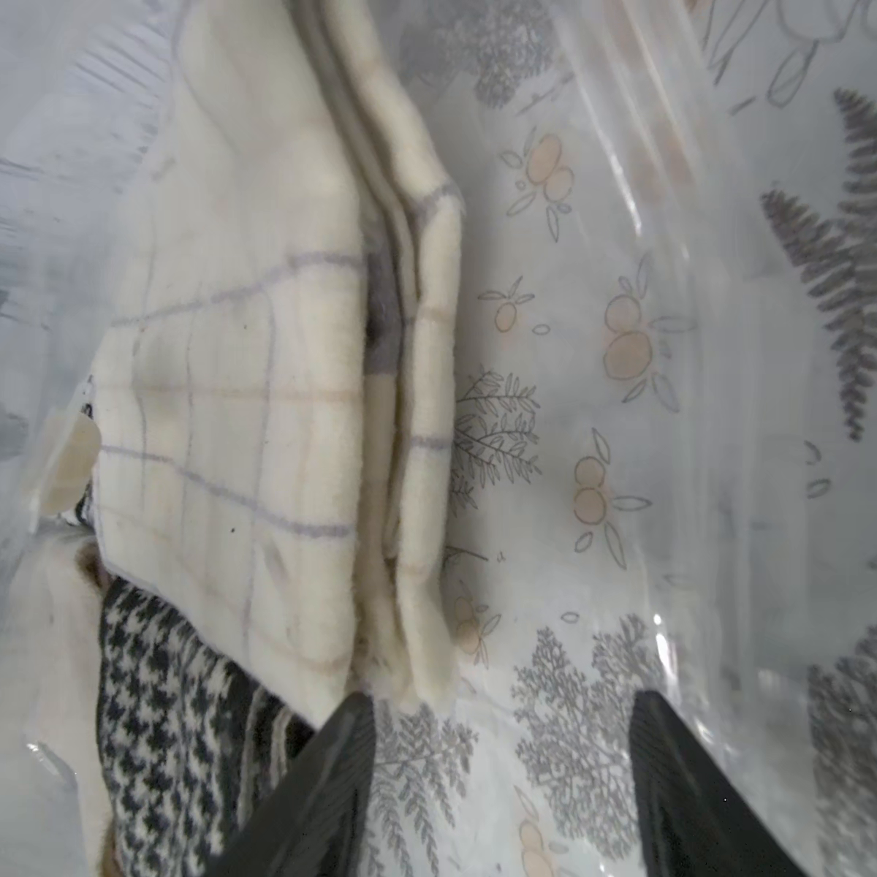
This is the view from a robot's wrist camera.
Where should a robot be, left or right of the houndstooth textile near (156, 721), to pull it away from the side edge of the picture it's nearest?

right

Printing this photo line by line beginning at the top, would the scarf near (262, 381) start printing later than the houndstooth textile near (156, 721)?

no

